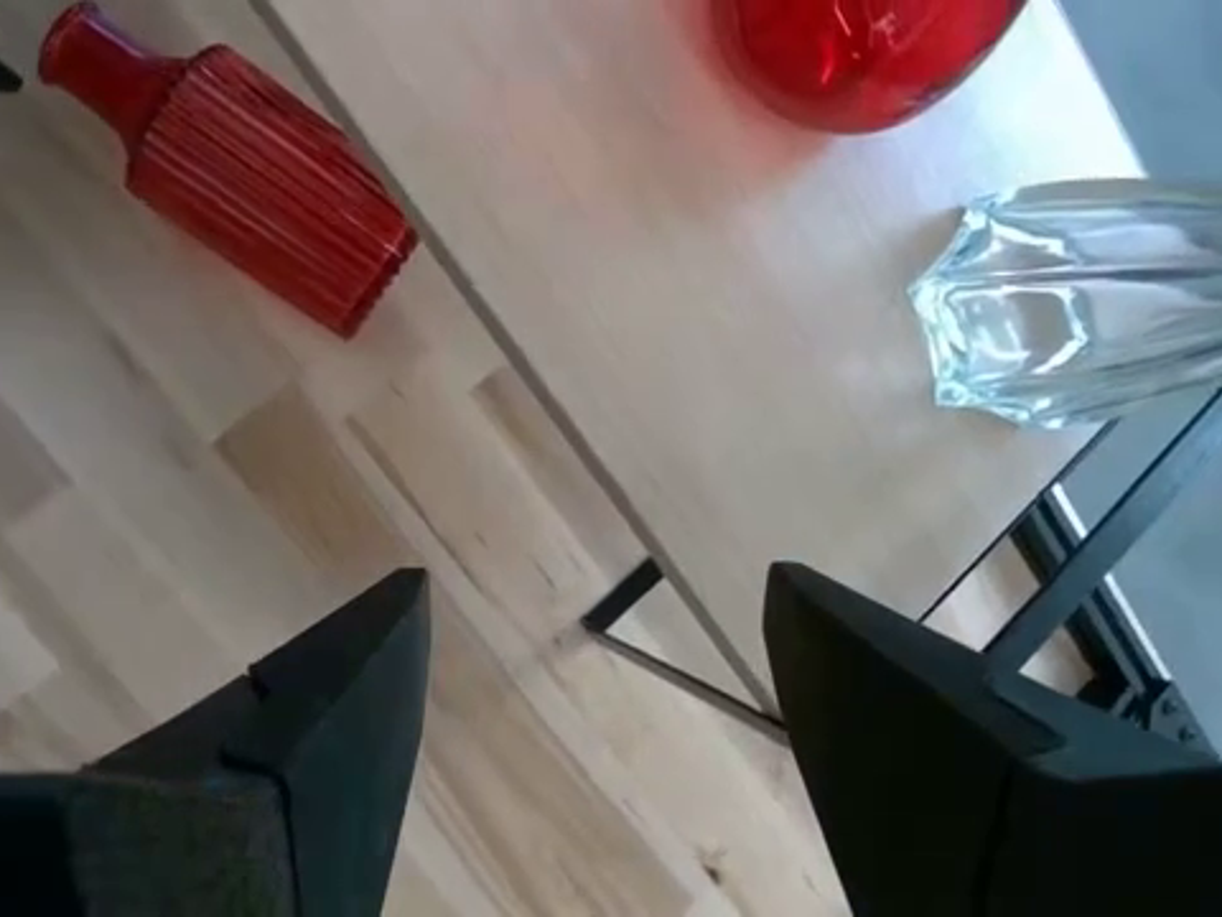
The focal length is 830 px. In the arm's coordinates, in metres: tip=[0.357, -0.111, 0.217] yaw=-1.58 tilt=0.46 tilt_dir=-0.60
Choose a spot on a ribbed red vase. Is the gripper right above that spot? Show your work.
Ribbed red vase: pixel (248, 174)
Spot straight below the gripper: (397, 515)
Offset right in the picture ≈ -0.055 m
Offset up in the picture ≈ 0.110 m
Picture right, in the arm's axes = (cos(yaw), sin(yaw)) = (cos(-1.58), sin(-1.58)) = (-0.009, -1.000)
Picture up, in the arm's axes = (-sin(yaw), cos(yaw)) = (1.000, -0.009)
Move = offset right · picture right + offset up · picture up = -0.055 · (-0.009, -1.000) + 0.110 · (1.000, -0.009) = (0.110, 0.054) m
New position = tip + move = (0.357, -0.111) + (0.110, 0.054) = (0.467, -0.057) m
Distance to move = √(0.110² + 0.054²) = 0.123 m
Lined up (within 0.02 m)? 0.123 ≥ 0.02, so no
